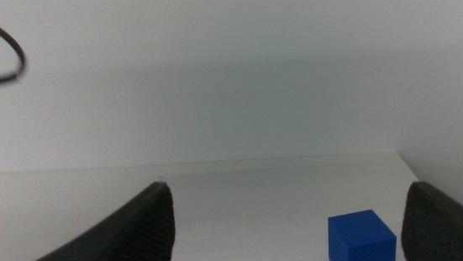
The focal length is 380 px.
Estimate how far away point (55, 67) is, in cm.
62.1
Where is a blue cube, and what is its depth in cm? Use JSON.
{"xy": [361, 236], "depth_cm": 34.4}
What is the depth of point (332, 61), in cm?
62.3
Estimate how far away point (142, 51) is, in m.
0.614
